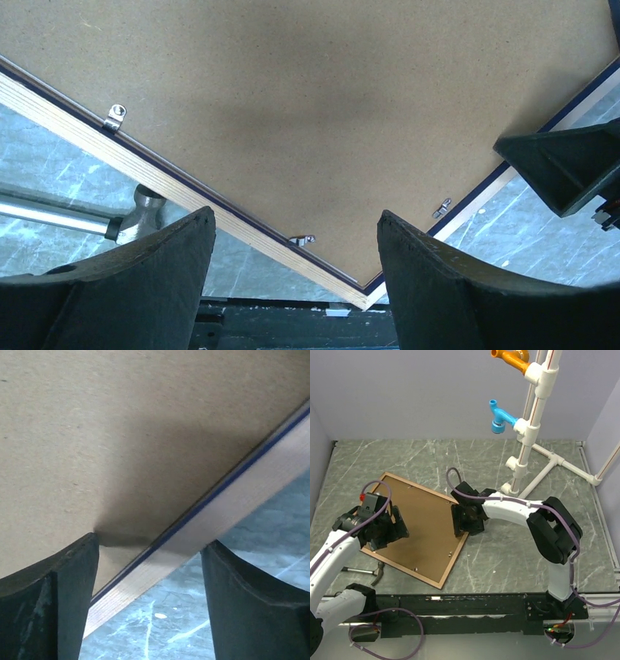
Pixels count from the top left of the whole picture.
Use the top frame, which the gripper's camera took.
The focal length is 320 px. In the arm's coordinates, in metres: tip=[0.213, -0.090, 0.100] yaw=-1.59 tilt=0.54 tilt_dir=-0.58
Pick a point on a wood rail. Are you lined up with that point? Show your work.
Wood rail: pixel (182, 191)
Where the gripper would land: (265, 153)
Offset right in the image ≈ -0.058 m
Offset up in the image ≈ -0.019 m
Image right, in the arm's axes = (cos(yaw), sin(yaw)) = (cos(-1.59), sin(-1.59)) = (-0.019, -1.000)
Image up, in the arm's axes = (-sin(yaw), cos(yaw)) = (1.000, -0.019)
Move = offset right · image right + offset up · image up = -0.058 · (-0.019, -1.000) + (-0.019) · (1.000, -0.019) = (-0.018, 0.058) m
Goal = tip + move = (0.213, -0.090) + (-0.018, 0.058) = (0.195, -0.032) m
Length of the move = √((-0.018)² + 0.058²) = 0.061 m
Lined up (within 0.02 m)? 0.061 ≥ 0.02, so no
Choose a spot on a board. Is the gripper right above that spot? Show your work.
Board: pixel (307, 95)
Where the gripper would land: (265, 153)
Offset right in the image ≈ 0.029 m
Offset up in the image ≈ 0.039 m
Image right, in the arm's axes = (cos(yaw), sin(yaw)) = (cos(-1.59), sin(-1.59)) = (-0.019, -1.000)
Image up, in the arm's axes = (-sin(yaw), cos(yaw)) = (1.000, -0.019)
Move = offset right · image right + offset up · image up = 0.029 · (-0.019, -1.000) + 0.039 · (1.000, -0.019) = (0.038, -0.030) m
Goal = tip + move = (0.213, -0.090) + (0.038, -0.030) = (0.251, -0.120) m
Length of the move = √(0.038² + (-0.030)²) = 0.048 m
Lined up (within 0.02 m)? 0.048 ≥ 0.02, so no
